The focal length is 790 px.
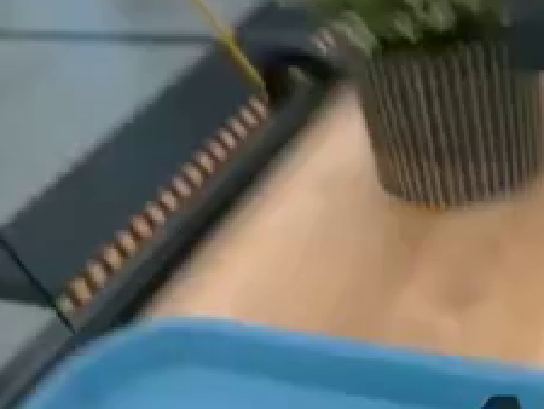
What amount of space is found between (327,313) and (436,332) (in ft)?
0.242

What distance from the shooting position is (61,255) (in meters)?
2.306

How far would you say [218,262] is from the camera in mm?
565

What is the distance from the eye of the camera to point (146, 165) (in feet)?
8.561

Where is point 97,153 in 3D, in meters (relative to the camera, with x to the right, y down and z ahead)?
(-0.535, -0.153, 2.762)

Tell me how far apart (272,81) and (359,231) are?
26.5 centimetres

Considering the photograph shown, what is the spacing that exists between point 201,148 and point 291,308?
2.127m

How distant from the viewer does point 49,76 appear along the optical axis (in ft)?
11.324

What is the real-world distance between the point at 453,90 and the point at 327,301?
15.3 cm

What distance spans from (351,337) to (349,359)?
0.042 meters

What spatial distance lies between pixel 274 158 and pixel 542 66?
46.1 centimetres

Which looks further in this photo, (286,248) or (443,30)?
(286,248)

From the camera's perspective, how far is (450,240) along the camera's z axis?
0.513 m

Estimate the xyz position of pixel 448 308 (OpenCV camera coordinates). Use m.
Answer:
(0.105, 0.062, 0.460)

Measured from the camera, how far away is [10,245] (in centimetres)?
238.6

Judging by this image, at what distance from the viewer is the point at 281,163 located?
655 mm

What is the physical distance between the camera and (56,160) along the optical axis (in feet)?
9.213

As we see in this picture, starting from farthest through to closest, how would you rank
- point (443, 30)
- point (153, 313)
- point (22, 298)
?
1. point (22, 298)
2. point (153, 313)
3. point (443, 30)

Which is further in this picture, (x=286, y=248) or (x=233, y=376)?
(x=286, y=248)

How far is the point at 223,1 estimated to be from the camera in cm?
368.1

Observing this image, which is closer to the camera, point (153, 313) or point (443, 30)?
point (443, 30)

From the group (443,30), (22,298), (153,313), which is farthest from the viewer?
(22,298)

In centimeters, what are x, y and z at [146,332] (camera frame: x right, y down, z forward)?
(-7.2, 7.7, 49.0)
